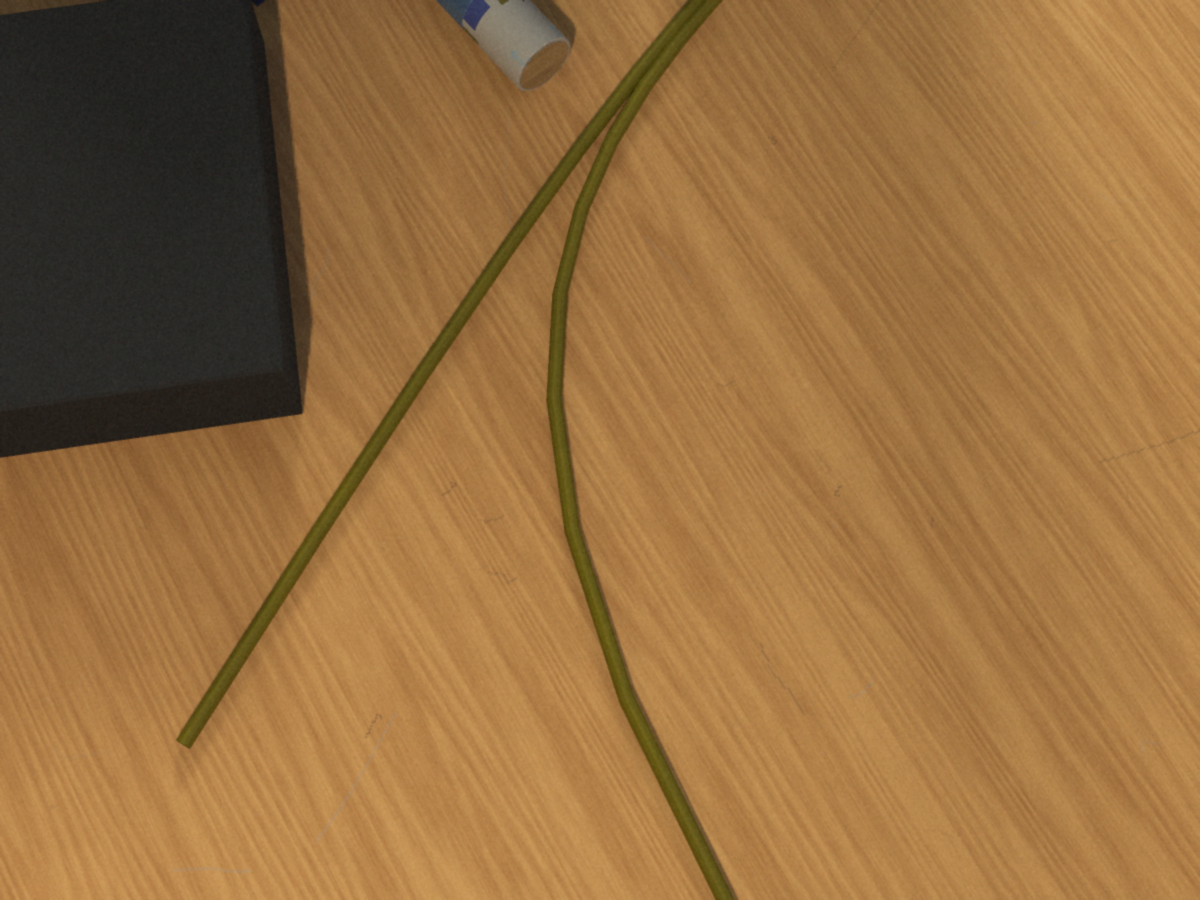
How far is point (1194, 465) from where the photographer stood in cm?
53.0

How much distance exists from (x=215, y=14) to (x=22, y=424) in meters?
0.134

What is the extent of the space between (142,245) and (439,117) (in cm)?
10.5

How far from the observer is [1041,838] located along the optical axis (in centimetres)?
49.3

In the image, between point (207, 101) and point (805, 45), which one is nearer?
point (207, 101)

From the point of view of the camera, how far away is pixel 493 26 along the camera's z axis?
0.563 metres

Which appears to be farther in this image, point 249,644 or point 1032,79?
point 1032,79

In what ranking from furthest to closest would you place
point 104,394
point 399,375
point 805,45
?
1. point 805,45
2. point 399,375
3. point 104,394

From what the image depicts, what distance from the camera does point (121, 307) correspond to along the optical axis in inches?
20.25

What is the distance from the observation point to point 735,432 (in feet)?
1.756

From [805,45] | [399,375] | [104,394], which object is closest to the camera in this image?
[104,394]

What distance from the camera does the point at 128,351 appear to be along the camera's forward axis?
51.0cm

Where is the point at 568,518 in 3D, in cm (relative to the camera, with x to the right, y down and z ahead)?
(-0.9, 1.9, 52.2)

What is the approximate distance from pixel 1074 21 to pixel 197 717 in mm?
339

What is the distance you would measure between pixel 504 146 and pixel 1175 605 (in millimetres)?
238

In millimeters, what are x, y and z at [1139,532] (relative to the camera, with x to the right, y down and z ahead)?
(152, 23, 523)

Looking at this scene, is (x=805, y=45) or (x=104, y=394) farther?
(x=805, y=45)

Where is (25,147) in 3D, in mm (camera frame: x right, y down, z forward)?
(-164, -86, 533)

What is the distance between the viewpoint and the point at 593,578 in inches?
20.31

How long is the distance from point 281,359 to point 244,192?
5.3 centimetres

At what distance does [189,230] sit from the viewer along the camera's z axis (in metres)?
0.523

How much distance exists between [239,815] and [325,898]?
3.2 cm

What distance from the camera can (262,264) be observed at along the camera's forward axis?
51.9 cm
